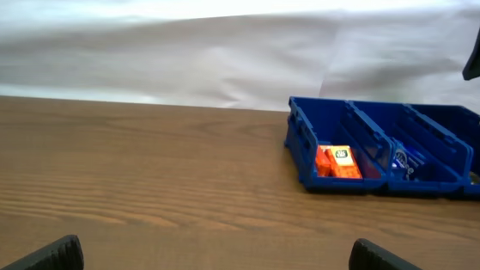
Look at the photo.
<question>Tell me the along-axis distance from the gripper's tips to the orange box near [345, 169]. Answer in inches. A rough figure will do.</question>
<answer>approximately 11 in</answer>
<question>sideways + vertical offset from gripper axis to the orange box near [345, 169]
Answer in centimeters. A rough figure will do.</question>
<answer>right by 17 cm, then down by 12 cm</answer>
